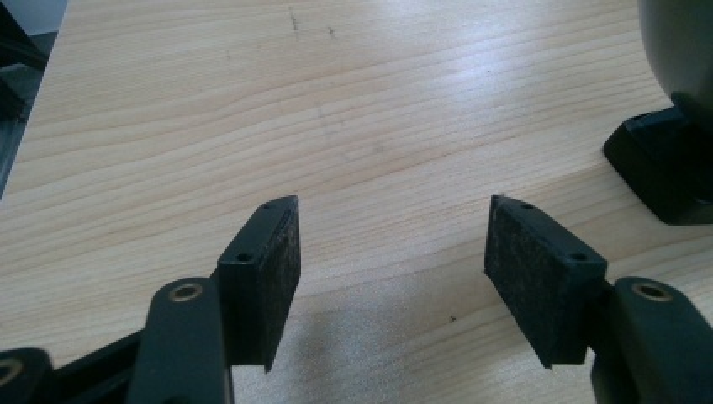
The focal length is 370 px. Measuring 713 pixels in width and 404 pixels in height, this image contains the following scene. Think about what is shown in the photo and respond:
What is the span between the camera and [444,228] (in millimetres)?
144

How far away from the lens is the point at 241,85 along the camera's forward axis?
0.657ft

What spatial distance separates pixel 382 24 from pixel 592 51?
0.12 meters

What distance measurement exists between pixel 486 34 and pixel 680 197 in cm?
13.7

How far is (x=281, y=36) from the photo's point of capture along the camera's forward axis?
0.23 m

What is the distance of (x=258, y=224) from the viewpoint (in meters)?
0.09

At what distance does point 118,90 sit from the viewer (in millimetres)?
203

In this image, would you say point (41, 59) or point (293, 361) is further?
point (41, 59)

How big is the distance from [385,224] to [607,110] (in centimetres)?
12.8

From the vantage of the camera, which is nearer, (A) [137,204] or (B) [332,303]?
(B) [332,303]

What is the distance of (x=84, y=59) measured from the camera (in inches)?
8.69

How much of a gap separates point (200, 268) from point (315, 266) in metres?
0.04

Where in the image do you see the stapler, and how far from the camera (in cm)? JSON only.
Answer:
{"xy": [663, 165], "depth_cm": 13.6}

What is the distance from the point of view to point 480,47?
0.689 ft

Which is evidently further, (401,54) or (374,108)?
(401,54)

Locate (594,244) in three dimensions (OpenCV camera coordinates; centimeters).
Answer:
(8.9, 1.6, 13.6)

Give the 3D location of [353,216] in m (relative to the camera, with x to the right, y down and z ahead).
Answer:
(-0.001, 0.006, 0.149)

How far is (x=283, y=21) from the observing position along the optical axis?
23.5 cm
